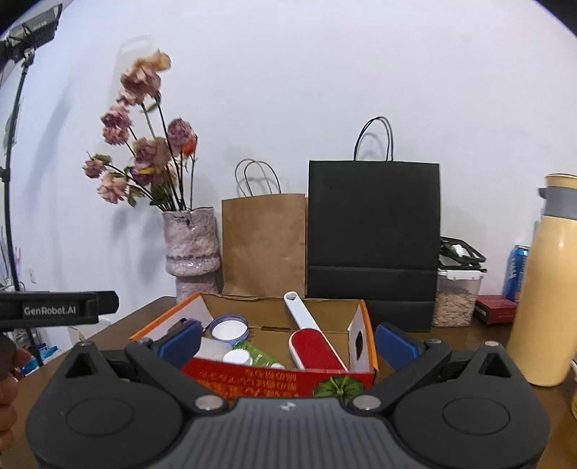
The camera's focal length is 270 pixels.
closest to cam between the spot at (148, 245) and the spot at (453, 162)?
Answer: spot at (453, 162)
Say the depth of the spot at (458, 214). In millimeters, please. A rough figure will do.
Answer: 531
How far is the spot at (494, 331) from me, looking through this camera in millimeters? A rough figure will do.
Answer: 429
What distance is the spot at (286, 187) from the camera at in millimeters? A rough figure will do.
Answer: 607
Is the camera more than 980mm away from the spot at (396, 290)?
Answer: no
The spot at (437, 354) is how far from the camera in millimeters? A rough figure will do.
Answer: 77
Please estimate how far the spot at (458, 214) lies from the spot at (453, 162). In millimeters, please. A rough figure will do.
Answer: 123
